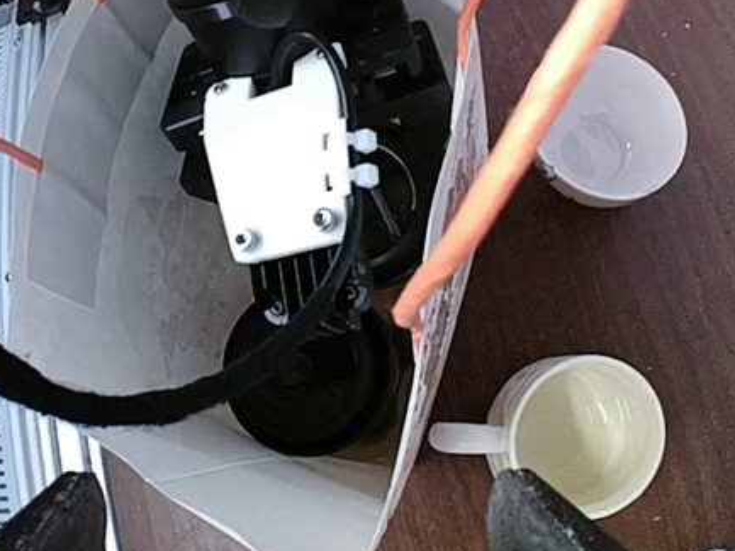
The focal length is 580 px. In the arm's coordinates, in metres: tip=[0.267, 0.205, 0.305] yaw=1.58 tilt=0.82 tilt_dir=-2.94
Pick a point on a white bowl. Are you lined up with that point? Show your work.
White bowl: at (611, 148)
Where the gripper would land, going straight down: (385, 447)
Error right in the image ≈ 0.186 m
Error up in the image ≈ 0.194 m
Image right, in the arm's axes = (cos(yaw), sin(yaw)) = (cos(1.58), sin(1.58)) = (-0.009, 1.000)
Image up, in the arm's axes = (-sin(yaw), cos(yaw)) = (-1.000, -0.009)
Move = error right * image right + error up * image up = 0.186 * (-0.009, 1.000) + 0.194 * (-1.000, -0.009) = (-0.196, 0.184) m
Goal = tip + move = (0.267, 0.205) + (-0.196, 0.184) = (0.071, 0.389) m
Length of the move = sqrt((-0.196)^2 + 0.184^2) = 0.269 m
Lined up (within 0.02 m)? 0.269 >= 0.02, so no
